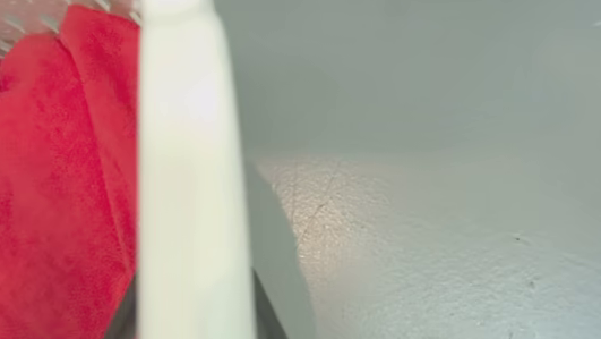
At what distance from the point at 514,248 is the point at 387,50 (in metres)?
0.086

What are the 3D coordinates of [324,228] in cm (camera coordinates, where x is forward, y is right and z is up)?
(20.6, 0.8, -2.1)

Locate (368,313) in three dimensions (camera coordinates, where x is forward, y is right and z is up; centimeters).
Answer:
(19.5, 2.4, -5.0)

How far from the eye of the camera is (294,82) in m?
0.226

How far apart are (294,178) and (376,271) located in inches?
1.79

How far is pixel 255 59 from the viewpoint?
9.01 inches

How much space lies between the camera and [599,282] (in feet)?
0.635

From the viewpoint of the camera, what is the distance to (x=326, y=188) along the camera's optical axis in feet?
0.693

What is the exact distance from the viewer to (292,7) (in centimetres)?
23.6

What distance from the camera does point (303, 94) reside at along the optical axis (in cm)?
22.4

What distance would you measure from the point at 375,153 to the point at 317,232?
0.036 m

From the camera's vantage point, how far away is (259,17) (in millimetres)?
235

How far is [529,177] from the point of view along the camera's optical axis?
206 millimetres

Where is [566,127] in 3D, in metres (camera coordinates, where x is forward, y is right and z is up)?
(0.210, 0.089, 0.013)

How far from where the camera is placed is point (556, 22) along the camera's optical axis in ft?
0.729
